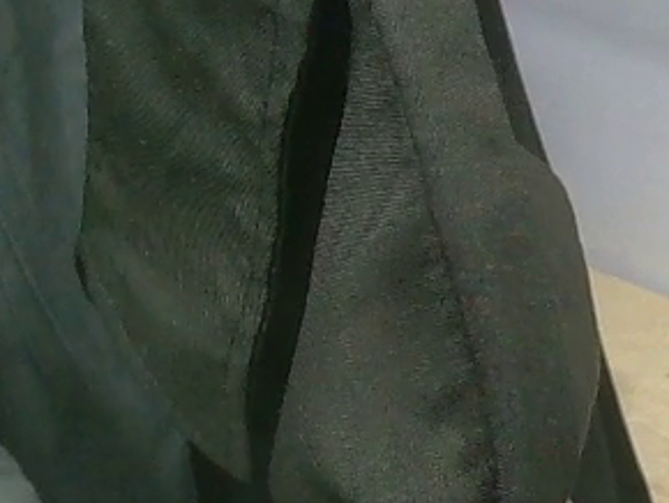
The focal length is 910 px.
The z-distance from the camera to the black shirt @ (439, 321) is 10.3 cm.
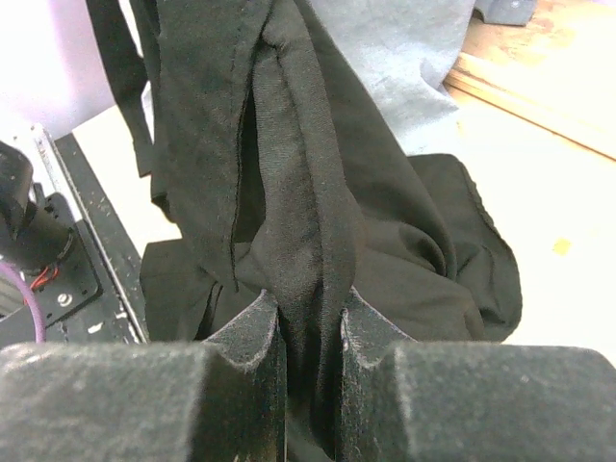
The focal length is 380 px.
The z-distance from the camera to the spot at pixel (495, 119) is 44.3 cm.
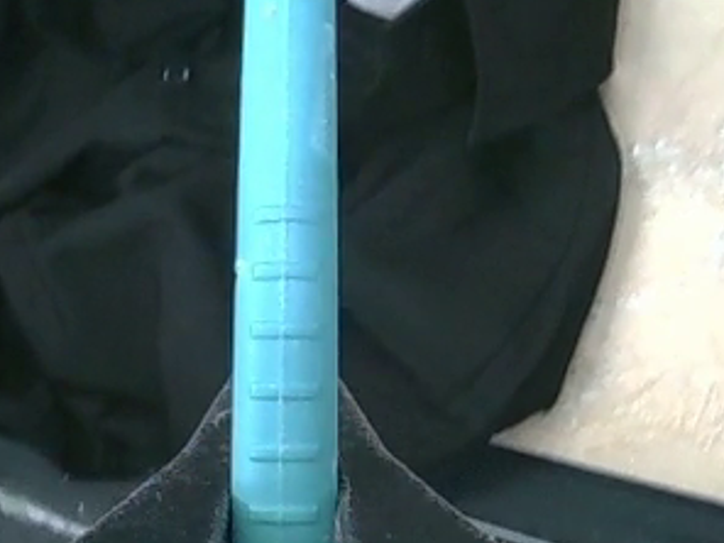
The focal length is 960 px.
The z-distance from the camera to the spot at pixel (646, 138) is 41.1 cm.
